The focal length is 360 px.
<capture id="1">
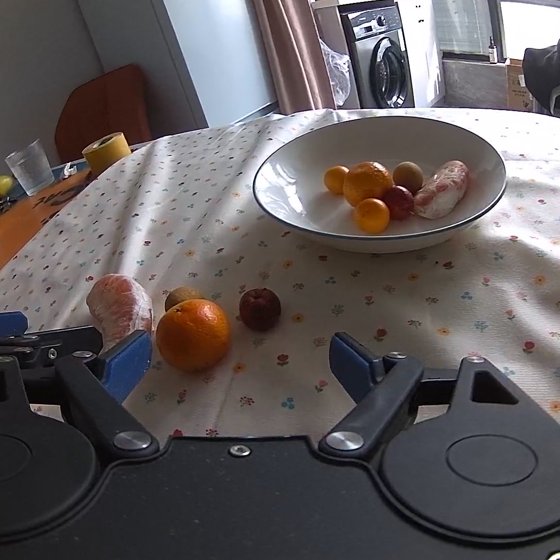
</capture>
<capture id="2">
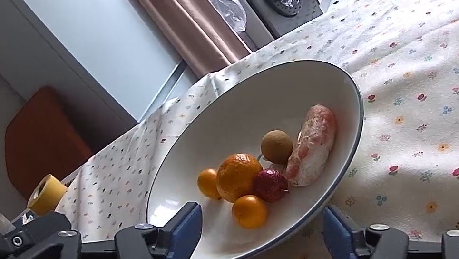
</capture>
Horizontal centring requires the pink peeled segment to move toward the left.
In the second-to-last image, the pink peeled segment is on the left.
